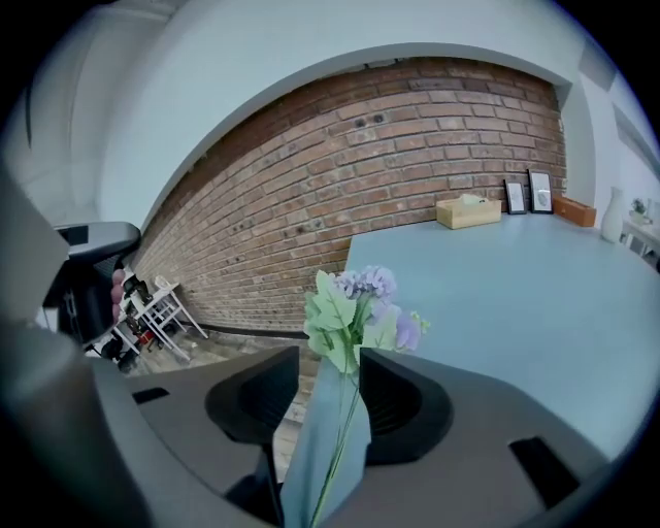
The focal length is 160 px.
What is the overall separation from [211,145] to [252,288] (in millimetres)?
937

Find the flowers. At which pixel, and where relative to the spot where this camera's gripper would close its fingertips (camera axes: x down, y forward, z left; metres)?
[361, 300], offset (-0.016, 0.076, -0.048)

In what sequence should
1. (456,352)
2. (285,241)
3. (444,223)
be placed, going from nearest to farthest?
1. (456,352)
2. (444,223)
3. (285,241)

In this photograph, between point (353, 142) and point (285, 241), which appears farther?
point (285, 241)

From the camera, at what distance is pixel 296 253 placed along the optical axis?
0.831 m

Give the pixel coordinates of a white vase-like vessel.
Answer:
(618,211)

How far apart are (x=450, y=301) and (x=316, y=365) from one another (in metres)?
1.062

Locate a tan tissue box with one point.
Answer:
(469, 211)

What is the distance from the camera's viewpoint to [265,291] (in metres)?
1.048

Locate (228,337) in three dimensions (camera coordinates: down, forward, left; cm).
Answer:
(75.9, 148.4, 110.1)

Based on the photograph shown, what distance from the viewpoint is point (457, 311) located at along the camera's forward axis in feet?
0.705

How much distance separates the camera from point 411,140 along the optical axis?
0.455 metres

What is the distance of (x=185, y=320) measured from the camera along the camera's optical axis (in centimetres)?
184.2

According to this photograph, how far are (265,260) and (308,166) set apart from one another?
1.891 ft

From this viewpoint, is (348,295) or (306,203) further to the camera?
(306,203)

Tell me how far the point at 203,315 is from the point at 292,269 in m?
1.573

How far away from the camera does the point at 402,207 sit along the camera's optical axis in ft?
1.960

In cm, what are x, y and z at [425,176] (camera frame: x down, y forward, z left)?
(-37.2, 51.1, -39.2)

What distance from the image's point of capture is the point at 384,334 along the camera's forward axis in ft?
0.511

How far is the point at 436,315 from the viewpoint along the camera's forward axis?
0.747 ft

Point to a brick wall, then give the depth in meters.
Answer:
(340, 197), 0.636 meters
